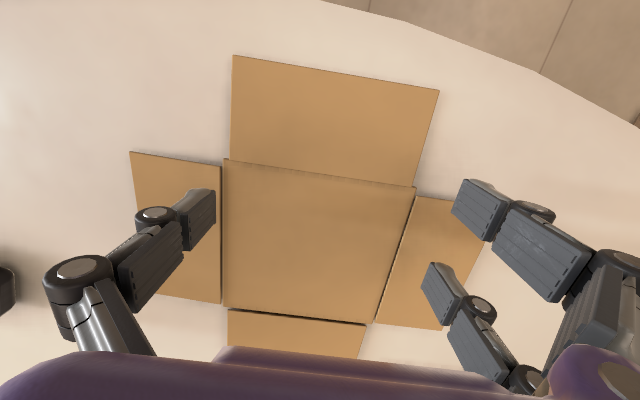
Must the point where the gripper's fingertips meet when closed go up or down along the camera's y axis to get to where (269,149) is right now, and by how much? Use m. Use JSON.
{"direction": "up", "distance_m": 0.044}

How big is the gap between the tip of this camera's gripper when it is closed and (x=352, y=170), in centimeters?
3.9

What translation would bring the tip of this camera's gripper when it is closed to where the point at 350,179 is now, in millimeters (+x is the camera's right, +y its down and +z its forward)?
(14, -26, 23)

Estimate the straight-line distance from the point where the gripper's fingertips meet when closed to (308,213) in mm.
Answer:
36

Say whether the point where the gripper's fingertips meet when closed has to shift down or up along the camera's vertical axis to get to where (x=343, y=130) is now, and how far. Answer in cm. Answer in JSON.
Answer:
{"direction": "up", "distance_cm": 5.5}

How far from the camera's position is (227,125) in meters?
0.159

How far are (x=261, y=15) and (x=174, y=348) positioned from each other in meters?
0.282

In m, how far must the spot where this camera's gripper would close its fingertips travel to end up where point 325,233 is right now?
0.042

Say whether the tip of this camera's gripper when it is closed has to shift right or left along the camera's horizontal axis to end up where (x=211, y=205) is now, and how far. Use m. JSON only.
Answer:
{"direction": "left", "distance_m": 0.063}

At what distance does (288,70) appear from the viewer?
0.474 ft

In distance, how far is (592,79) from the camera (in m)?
0.860

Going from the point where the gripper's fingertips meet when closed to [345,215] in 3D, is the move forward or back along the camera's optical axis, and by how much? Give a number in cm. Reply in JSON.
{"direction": "forward", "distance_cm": 3.4}

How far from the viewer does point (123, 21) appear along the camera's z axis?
0.451ft

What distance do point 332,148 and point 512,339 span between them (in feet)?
0.796

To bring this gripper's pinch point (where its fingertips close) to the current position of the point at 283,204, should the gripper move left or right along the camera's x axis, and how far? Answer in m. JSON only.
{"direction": "left", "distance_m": 0.031}

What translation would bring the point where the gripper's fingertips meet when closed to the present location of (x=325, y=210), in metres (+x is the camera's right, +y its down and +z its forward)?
(-0.002, -0.005, 0.032)

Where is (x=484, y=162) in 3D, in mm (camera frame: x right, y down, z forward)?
(107, -24, 167)

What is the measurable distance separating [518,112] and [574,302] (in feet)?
0.410

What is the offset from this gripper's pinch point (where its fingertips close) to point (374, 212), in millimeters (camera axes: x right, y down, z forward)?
(32, -4, 33)

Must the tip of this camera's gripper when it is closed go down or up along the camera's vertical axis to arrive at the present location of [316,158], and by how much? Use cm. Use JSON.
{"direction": "up", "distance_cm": 3.9}
